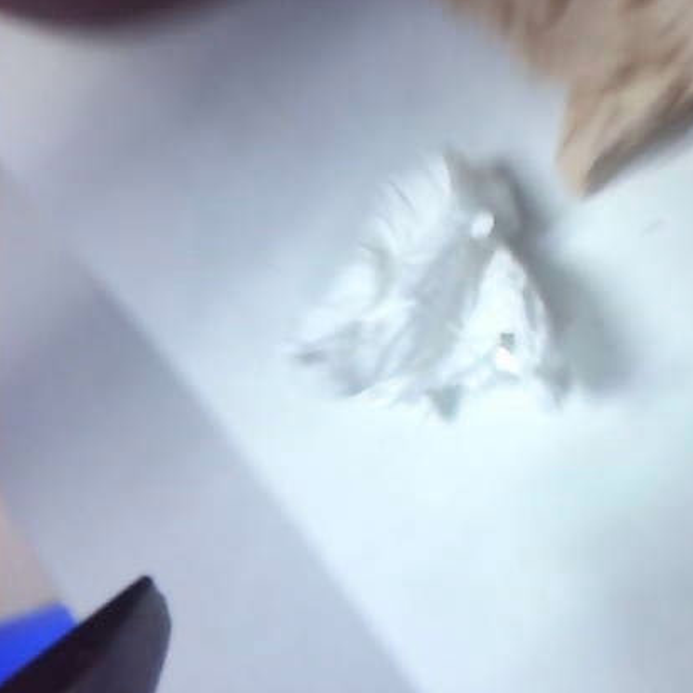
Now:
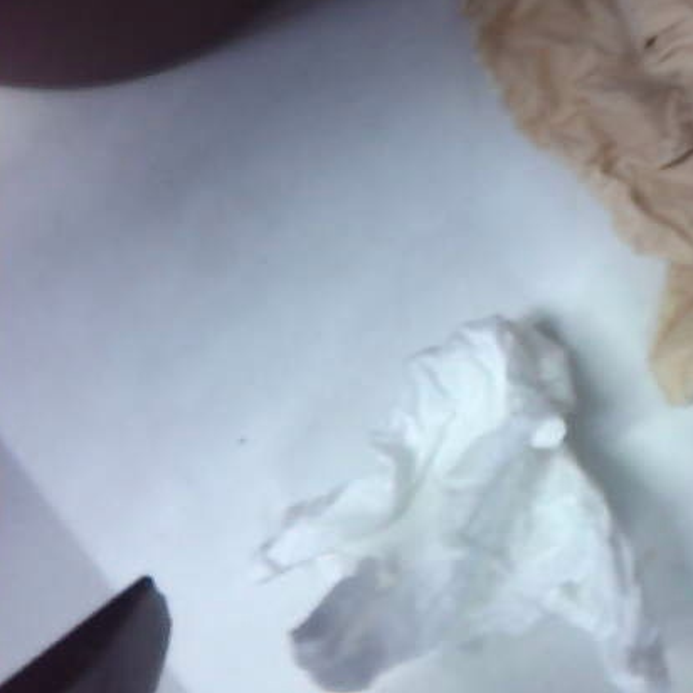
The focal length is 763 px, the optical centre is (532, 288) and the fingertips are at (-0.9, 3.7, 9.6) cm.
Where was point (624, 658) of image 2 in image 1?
[533, 372]
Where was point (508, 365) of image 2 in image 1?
[453, 176]
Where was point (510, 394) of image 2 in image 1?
[453, 196]
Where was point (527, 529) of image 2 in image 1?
[474, 302]
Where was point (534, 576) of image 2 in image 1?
[477, 332]
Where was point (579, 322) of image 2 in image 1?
[521, 163]
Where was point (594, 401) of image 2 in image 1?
[537, 222]
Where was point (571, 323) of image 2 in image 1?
[516, 166]
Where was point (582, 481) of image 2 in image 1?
[510, 262]
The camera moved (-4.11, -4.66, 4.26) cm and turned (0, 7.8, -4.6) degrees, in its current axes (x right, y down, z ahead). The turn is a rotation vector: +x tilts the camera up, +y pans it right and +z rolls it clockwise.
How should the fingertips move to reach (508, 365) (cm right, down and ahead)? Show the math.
Match in image 1: (453, 176)
Lens distortion: small
Without the rotation = (453, 176) rotated by (0, -7.8, 4.6) degrees = (356, 163)
Disparity in y = 163 − 365 = -202 px
Pixels from centre = 163 − 288 = -125 px
Depth = (focal length × move down − pixels from centre × move ahead) / disparity = (763 × (-4.66) − (-125) × 4.26) / (-202) = (-3555.58 − (-532.5)) / (-202) = -3023.08 / (-202) = 15.0 cm
Right of the camera = (x − centre x) × depth / focal length = (508 − 532) × 15.0 / 763 = -0.5 cm
Down from the camera = (y − centre y) × depth / focal length = (365 − 288) × 15.0 / 763 = 1.5 cm
Offset = (right, down, depth) − fingertips = (-0.5, 1.5, 15.0) − (-0.9, 3.7, 9.6) = (0.4, -2.2, 5.4) cm
Would the fingertips close on that exact spot? no
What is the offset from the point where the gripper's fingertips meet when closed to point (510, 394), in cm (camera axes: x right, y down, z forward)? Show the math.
Match in image 1: (453, 196)
Lens distortion: small
Without the rotation = (453, 196) rotated by (0, -7.8, 4.6) degrees = (354, 183)
Disparity in y = 183 − 394 = -211 px
Pixels from centre = 183 − 288 = -105 px
Depth = (focal length × move down − pixels from centre × move ahead) / disparity = (763 × (-4.66) − (-105) × 4.26) / (-211) = (-3555.58 − (-447.3)) / (-211) = -3108.28 / (-211) = 14.7 cm
Right of the camera = (x − centre x) × depth / focal length = (510 − 532) × 14.7 / 763 = -0.4 cm
Down from the camera = (y − centre y) × depth / focal length = (394 − 288) × 14.7 / 763 = 2.0 cm
Offset = (right, down, depth) − fingertips = (-0.4, 2.0, 14.7) − (-0.9, 3.7, 9.6) = (0.5, -1.7, 5.1) cm
Would the fingertips close on that exact spot? no
